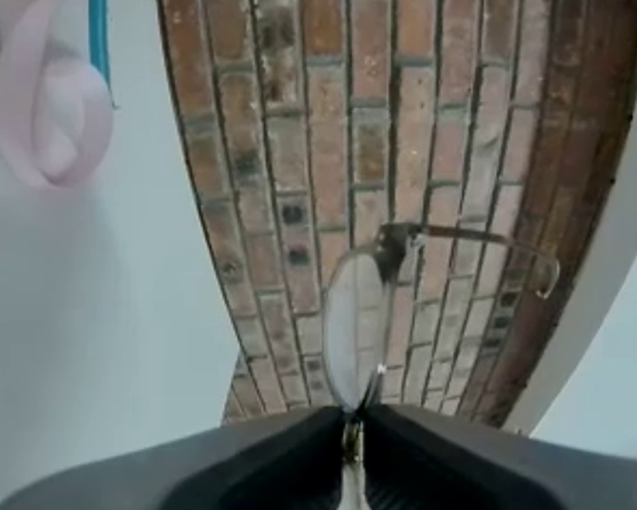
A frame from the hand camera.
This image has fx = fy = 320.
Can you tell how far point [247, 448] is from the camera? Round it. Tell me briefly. 7 cm or so.
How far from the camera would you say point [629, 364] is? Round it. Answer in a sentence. I'd estimate 50 cm.
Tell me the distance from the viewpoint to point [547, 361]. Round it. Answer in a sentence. I'd say 64 cm.
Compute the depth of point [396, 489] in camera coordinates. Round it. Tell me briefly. Roughly 8 cm.
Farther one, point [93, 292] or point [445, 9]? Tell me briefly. Point [445, 9], I'd say.
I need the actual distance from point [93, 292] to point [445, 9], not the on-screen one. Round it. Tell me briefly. 51 cm
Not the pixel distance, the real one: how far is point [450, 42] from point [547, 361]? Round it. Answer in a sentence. I get 71 cm.
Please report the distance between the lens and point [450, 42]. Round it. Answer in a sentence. Point [450, 42] sits about 36 cm away.
